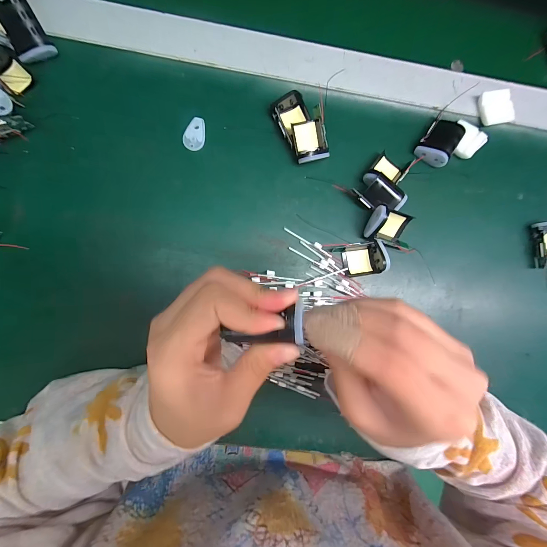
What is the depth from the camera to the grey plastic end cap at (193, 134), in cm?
28.9
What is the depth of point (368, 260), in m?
0.277
